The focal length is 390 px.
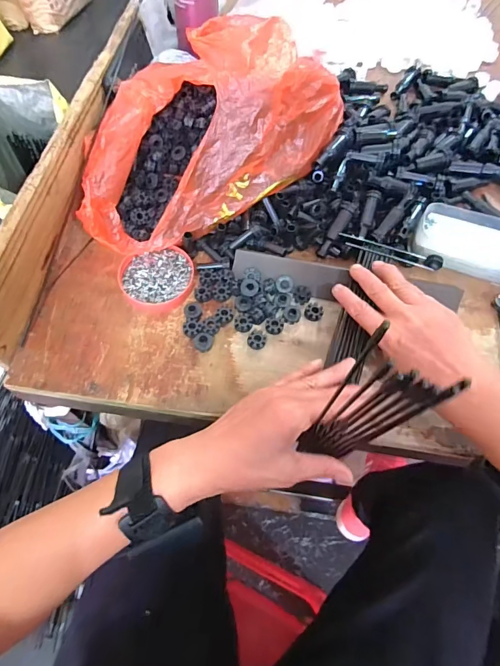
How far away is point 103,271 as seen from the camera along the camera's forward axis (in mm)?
437

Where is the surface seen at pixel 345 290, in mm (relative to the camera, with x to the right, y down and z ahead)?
(96, -43, 404)

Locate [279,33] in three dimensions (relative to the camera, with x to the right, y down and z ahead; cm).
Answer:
(2.9, -31.3, 40.5)

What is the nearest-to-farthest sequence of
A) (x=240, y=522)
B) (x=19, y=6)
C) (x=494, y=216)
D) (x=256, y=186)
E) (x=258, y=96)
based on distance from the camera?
(x=258, y=96) < (x=256, y=186) < (x=494, y=216) < (x=240, y=522) < (x=19, y=6)

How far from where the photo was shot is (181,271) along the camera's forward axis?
1.428ft

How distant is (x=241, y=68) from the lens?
36.9cm

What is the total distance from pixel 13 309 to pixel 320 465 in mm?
319

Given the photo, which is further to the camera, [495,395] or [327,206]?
[327,206]

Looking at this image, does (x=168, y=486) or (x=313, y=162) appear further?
(x=313, y=162)

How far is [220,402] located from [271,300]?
12.5cm

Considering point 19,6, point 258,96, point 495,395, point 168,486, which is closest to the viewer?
point 168,486

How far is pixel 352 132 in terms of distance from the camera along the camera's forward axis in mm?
480

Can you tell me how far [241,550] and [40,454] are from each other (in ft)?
1.834

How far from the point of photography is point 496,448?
0.308 m

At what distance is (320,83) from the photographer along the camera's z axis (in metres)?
0.438

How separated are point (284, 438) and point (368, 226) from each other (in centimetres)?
28.1

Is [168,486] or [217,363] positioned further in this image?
[217,363]

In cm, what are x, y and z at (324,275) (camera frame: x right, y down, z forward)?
(7.9, -6.3, 43.2)

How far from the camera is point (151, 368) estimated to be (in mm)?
387

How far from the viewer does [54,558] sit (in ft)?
0.848

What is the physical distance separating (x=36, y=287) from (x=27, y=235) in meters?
0.057

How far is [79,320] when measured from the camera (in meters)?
0.405

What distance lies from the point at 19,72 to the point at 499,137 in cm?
239.9
